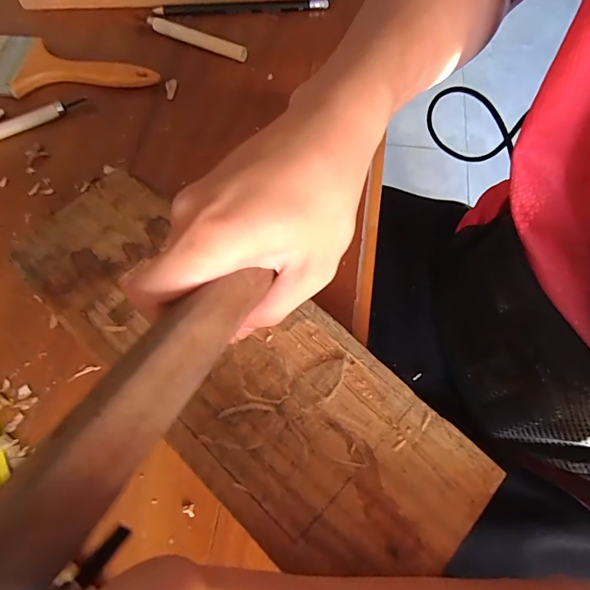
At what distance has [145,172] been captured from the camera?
337 mm

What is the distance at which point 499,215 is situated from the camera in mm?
385

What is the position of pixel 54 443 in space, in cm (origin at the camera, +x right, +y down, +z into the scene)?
(-7.6, 4.7, 12.8)

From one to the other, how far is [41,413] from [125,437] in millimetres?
168

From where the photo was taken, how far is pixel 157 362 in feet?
0.499

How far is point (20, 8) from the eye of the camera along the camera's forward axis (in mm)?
422

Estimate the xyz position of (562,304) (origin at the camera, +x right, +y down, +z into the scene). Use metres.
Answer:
(0.180, 0.006, 0.265)

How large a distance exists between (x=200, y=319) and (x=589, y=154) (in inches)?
9.93

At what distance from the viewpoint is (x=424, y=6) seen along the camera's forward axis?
234mm

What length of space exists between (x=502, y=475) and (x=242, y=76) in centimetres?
38.0

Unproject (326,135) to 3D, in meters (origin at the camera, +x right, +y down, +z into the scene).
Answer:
(0.015, -0.074, 0.186)

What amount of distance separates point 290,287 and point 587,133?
20.4 cm

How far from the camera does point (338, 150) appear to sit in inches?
7.34

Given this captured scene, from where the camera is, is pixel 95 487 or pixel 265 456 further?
pixel 265 456

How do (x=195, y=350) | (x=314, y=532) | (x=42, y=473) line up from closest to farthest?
1. (x=42, y=473)
2. (x=195, y=350)
3. (x=314, y=532)

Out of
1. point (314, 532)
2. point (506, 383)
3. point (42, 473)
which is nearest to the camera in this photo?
point (42, 473)

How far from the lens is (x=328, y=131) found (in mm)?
186

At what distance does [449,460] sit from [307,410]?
79 mm

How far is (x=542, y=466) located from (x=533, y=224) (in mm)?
190

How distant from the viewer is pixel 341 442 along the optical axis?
0.214 m

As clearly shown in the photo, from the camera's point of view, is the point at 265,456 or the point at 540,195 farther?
the point at 540,195

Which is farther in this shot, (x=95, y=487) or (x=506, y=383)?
(x=506, y=383)

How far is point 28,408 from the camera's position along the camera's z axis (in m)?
0.266
